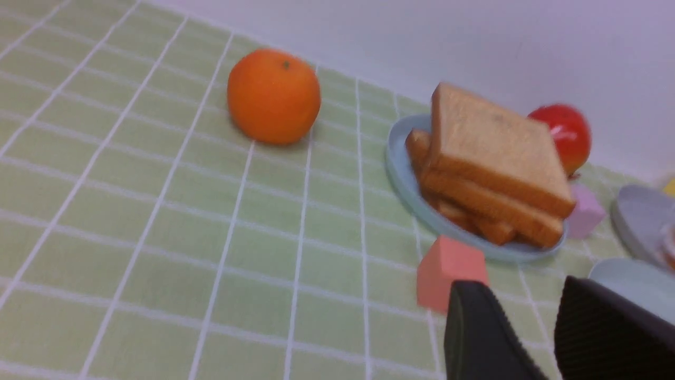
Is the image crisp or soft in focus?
Soft and slightly blurry.
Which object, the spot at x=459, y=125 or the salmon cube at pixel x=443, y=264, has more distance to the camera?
the spot at x=459, y=125
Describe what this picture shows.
A dark gripper reaches over a green surface with a white grid, where there is a round orange fruit, a plate holding bread slices and brown pieces, a small salmon-coloured block, a shiny red round object and some other partly visible items.
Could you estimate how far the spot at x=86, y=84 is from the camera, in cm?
roughly 36.1 centimeters
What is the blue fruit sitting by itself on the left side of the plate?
It's orange, not blue.
